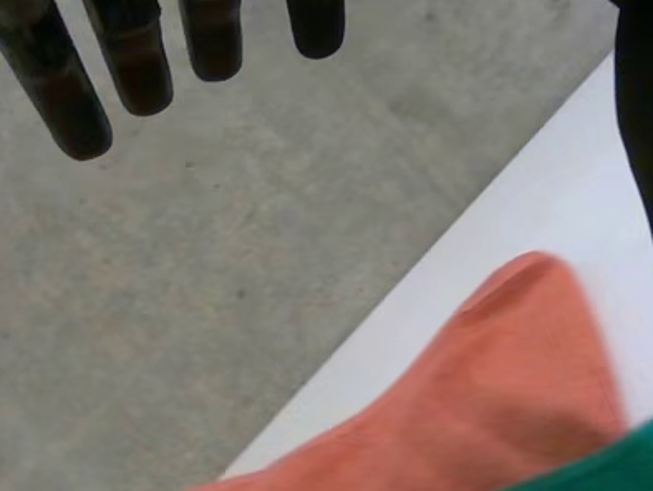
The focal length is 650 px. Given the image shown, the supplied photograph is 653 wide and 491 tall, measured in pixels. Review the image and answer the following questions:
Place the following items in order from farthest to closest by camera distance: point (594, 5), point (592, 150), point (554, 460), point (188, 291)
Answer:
point (594, 5) → point (188, 291) → point (592, 150) → point (554, 460)

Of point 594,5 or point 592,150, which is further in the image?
point 594,5

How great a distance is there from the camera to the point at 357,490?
327mm

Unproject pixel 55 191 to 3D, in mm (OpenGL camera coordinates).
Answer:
(-226, 44, -548)

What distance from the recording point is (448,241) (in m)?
0.593

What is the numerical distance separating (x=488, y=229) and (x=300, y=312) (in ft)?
0.602

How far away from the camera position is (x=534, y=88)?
648 mm

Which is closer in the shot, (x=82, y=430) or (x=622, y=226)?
(x=622, y=226)

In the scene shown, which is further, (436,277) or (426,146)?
(426,146)

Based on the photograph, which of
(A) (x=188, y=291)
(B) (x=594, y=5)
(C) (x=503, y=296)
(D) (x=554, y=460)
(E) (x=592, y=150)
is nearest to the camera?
(D) (x=554, y=460)

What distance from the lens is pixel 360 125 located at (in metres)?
0.608

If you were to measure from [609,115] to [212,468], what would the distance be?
1.471 ft

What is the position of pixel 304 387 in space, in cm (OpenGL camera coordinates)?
(-2.1, -13.0, -58.9)

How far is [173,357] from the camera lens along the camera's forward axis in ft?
1.864

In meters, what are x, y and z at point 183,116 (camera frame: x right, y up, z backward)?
(-0.124, 0.110, -0.572)

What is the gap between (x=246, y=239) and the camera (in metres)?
0.583

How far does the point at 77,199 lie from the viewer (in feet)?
1.809

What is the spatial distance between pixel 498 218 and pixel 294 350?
216mm

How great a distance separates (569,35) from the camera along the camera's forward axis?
0.656 metres

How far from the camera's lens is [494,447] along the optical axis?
10.26 inches

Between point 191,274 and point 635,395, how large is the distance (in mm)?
407

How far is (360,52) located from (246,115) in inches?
4.79

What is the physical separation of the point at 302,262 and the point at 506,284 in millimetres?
283
